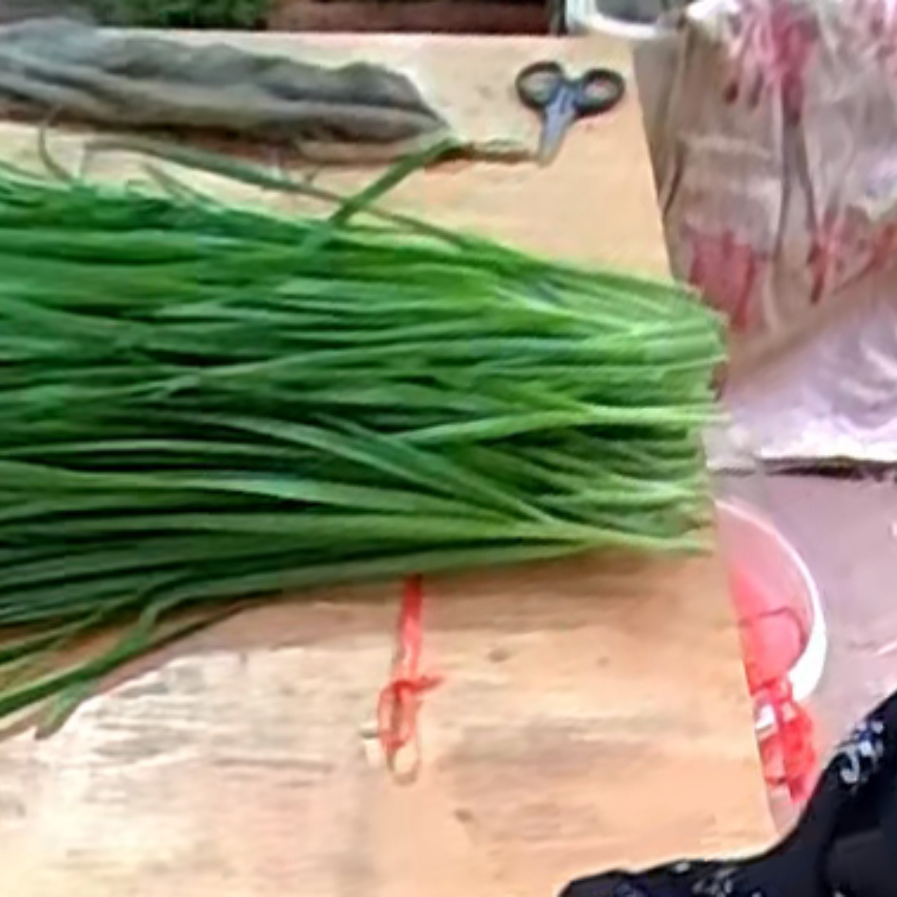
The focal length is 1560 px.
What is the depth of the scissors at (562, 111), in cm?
91.6
